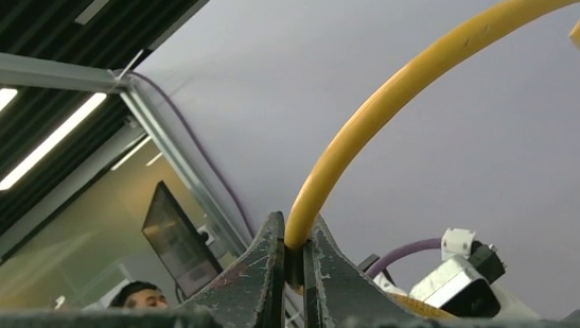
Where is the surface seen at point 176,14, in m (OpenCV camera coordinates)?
(-0.699, -0.927, 2.855)

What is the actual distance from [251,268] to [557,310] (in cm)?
82.1

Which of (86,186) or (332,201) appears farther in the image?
(86,186)

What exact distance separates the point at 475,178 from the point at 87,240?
3924 millimetres

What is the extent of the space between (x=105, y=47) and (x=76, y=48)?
0.624 feet

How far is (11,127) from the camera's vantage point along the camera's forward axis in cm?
300.0

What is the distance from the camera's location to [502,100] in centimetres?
73.3

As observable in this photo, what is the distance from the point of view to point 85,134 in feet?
12.072

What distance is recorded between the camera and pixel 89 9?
2315mm

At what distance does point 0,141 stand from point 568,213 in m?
3.320

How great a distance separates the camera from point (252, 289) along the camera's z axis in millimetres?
85

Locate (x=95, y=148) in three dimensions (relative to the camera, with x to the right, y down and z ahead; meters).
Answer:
(-1.665, -0.138, 4.014)

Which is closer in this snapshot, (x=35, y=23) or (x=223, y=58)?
(x=223, y=58)

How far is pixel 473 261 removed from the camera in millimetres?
267

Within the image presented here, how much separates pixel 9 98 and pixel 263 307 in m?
3.042

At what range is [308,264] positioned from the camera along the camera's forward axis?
0.321ft

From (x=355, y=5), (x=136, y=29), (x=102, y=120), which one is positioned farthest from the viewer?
(x=102, y=120)

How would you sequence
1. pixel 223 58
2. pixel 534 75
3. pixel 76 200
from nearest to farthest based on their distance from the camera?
pixel 534 75 < pixel 223 58 < pixel 76 200

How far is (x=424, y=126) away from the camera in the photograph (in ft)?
2.528

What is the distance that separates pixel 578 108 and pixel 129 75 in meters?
0.798

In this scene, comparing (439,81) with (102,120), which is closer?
(439,81)

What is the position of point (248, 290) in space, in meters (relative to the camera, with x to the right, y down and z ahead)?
(-0.007, 0.023, 0.085)

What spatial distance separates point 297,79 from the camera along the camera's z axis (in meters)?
0.821
